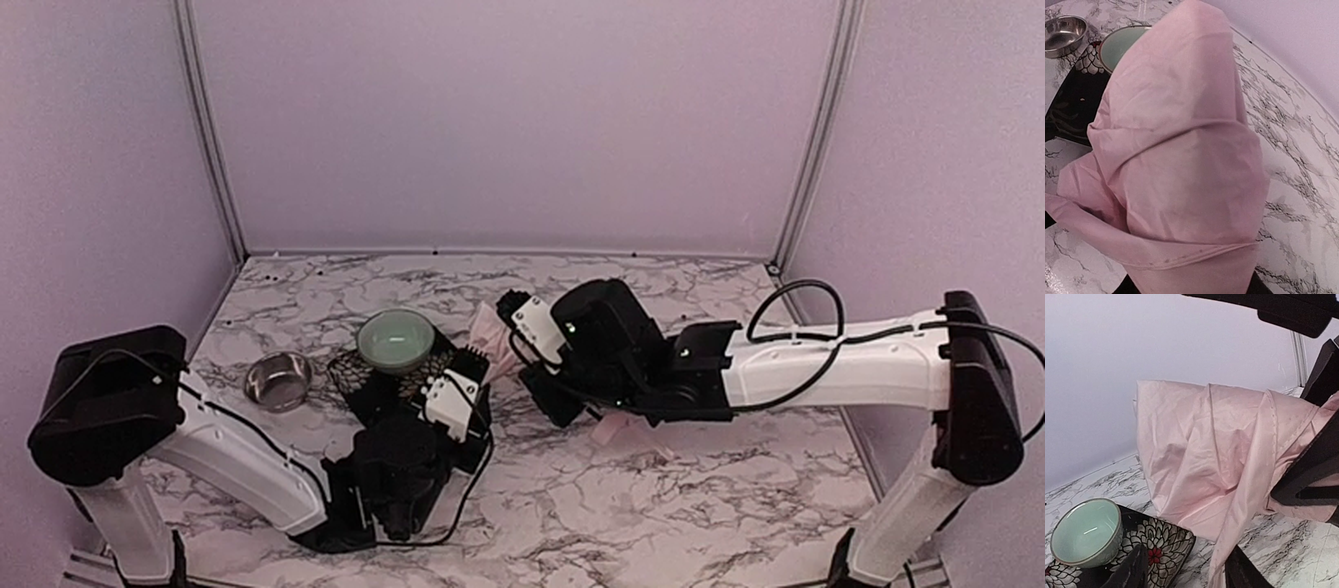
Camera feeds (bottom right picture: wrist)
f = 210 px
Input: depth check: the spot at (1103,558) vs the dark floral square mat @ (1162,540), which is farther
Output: The dark floral square mat @ (1162,540).
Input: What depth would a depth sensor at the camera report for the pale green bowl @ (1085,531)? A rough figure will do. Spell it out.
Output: Two hundred seventy-two millimetres.
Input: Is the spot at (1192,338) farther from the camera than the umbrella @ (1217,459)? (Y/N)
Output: Y.
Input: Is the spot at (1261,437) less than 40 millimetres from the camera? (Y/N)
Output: N.
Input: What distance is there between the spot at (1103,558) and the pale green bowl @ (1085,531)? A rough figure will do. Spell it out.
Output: Seventy-nine millimetres.
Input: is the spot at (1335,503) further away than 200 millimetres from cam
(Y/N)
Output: N.
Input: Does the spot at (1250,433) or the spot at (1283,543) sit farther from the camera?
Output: The spot at (1283,543).
